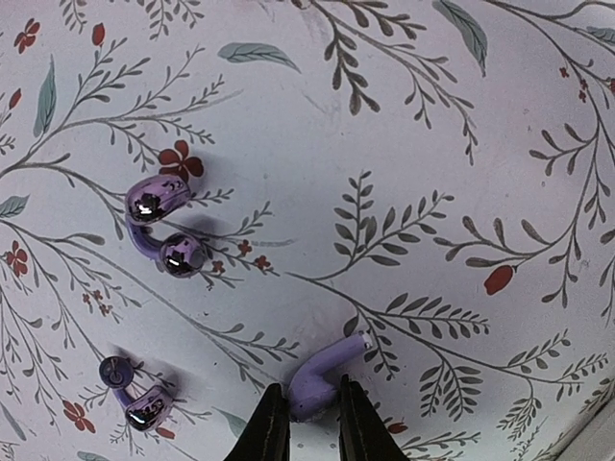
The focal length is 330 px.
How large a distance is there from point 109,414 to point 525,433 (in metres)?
0.170

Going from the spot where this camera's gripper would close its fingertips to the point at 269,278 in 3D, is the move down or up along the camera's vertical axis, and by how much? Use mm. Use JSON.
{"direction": "up", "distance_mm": 38}

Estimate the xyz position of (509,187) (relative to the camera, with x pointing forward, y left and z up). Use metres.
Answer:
(0.085, -0.060, 0.012)

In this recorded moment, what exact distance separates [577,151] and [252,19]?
0.113 m

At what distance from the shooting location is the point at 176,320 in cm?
9.5

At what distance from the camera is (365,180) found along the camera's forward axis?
87mm

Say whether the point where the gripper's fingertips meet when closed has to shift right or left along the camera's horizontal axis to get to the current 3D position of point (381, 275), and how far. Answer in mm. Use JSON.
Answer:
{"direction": "right", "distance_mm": 19}

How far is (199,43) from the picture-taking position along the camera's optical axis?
0.085 metres

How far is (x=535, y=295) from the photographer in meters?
0.088

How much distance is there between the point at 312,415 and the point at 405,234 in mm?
58

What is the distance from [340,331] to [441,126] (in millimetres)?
66

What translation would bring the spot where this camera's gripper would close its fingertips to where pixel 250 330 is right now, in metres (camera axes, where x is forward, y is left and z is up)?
(0.000, 0.019, 0.022)

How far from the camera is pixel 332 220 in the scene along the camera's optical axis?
0.089 metres

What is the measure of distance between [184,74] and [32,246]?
89 millimetres

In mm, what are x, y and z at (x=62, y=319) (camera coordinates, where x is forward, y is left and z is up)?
(98, 95, -35)

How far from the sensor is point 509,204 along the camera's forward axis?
86 millimetres

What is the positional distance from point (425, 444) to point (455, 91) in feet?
0.390

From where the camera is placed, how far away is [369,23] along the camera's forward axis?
3.22 inches

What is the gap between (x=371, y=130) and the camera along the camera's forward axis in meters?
0.086

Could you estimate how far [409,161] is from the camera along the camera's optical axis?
86mm

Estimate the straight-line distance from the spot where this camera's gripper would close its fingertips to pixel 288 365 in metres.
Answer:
0.013

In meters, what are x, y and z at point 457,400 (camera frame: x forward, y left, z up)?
(0.093, -0.051, -0.059)
